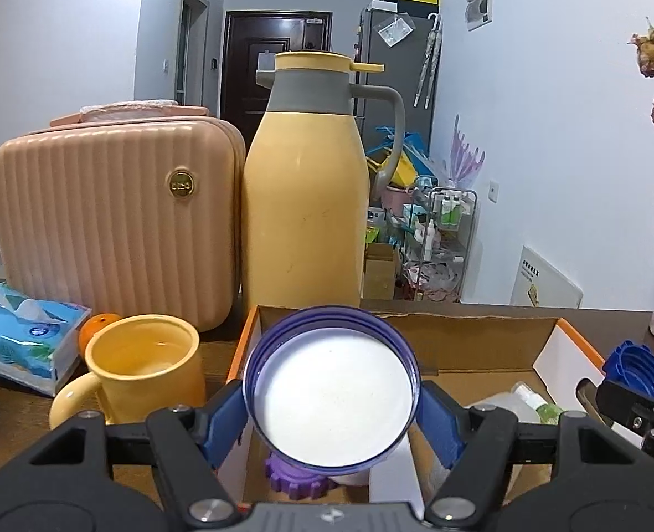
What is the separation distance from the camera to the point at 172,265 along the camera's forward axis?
16.12 inches

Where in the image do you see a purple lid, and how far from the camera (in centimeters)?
[330, 398], 14.6 centimeters

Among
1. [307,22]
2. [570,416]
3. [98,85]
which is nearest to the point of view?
[570,416]

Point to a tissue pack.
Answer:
(20, 337)

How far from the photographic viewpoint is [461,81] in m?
2.22

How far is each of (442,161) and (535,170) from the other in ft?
3.95

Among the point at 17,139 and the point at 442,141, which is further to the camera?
the point at 442,141

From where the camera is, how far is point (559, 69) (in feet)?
3.86

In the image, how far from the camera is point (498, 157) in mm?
1729

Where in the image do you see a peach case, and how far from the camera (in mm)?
(114, 218), 385 mm

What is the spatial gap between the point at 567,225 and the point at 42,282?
4.505 ft

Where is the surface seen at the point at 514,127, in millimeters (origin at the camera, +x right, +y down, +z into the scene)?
(788, -597, 1562)

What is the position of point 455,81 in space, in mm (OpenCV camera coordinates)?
(783, -1144, 2293)

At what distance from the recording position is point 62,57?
2091 millimetres

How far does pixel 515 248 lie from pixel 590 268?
0.51 meters

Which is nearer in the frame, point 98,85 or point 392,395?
point 392,395

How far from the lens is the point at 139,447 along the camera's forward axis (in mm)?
88

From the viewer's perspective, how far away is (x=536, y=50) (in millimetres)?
1319

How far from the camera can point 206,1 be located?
333.5 centimetres

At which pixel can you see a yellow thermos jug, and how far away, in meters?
[305,195], 0.399 meters

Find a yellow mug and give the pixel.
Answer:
[145,373]

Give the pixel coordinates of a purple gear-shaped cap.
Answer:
[300, 478]

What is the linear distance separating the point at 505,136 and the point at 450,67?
1.03m
